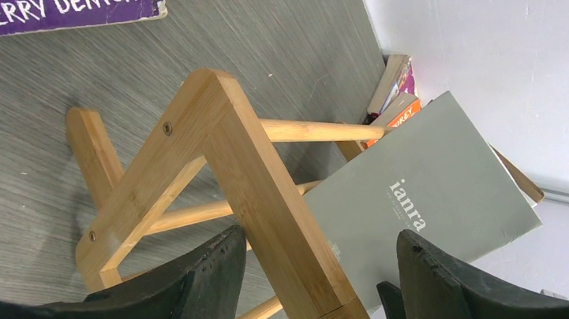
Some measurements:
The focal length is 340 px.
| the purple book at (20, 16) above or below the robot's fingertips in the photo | above |
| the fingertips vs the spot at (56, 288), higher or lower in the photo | higher |
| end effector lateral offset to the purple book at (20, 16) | left by 6 inches |
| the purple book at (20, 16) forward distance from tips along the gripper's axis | 4 inches |
